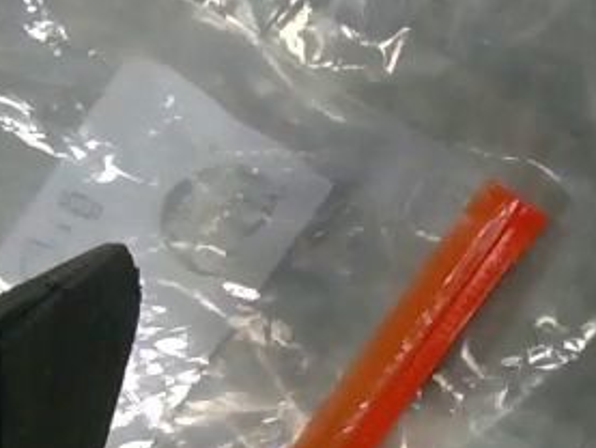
Q1. Estimate the distance between the camera and the surface at x=547, y=322. Reply in plain English.
A1. 6.1 inches or so.

Q2. How far does the camera sit from the surface at x=450, y=220? Reply in plain English.
A2. I'd estimate 6.3 inches.

Q3. Checking: how far is the surface at x=164, y=412 from my camera right now? Reply in plain English.
A3. I'd say 7.5 inches.

Q4. checking depth order, the surface at x=521, y=57 or the surface at x=160, y=147 nearer the camera? Reply in plain English.
A4. The surface at x=521, y=57 is closest.

Q5. What's the distance to the surface at x=166, y=50 from the camera position? Reply in plain English.
A5. 7.1 inches from the camera.

Q6. Depth of the surface at x=123, y=52 from the viewer? Reply in plain English.
A6. Approximately 7.3 inches.

Q7. Quick check: how far is the surface at x=547, y=322 from the surface at x=521, y=57? Reply in plain English.
A7. The distance is about 2.0 inches.

